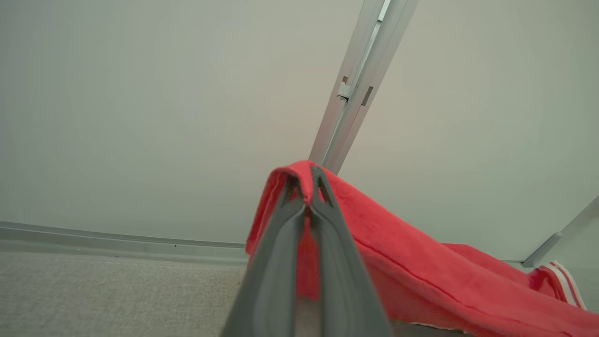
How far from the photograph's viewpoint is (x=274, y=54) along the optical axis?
344 mm

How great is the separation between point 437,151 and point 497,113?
0.453 feet

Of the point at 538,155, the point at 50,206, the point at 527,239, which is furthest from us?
the point at 527,239

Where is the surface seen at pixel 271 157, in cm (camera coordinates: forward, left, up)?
(43.6, 5.4, 0.6)

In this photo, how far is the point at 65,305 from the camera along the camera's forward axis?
13.6 cm

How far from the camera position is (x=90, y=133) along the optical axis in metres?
0.367

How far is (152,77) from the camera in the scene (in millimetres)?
337

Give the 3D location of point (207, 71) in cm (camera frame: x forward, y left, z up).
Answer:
(34.4, 14.0, 13.5)

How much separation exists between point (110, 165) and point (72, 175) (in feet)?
0.254

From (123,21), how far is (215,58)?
124 millimetres

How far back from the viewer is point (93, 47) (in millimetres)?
305

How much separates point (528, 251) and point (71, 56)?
128.3 centimetres

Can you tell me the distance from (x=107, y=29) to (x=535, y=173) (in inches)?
36.52

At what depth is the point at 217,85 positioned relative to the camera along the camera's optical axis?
357 millimetres

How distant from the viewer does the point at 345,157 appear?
0.457 meters

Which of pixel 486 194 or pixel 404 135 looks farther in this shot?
pixel 486 194

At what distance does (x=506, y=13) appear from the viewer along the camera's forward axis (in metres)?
0.357

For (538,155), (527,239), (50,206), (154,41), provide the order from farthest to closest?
(527,239), (538,155), (50,206), (154,41)

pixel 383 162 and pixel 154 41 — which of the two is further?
pixel 383 162

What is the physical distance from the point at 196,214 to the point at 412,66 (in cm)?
50.1

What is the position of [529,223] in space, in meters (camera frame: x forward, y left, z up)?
(0.661, -0.699, -0.192)

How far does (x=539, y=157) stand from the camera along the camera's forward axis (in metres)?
0.529

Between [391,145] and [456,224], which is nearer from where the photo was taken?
[391,145]
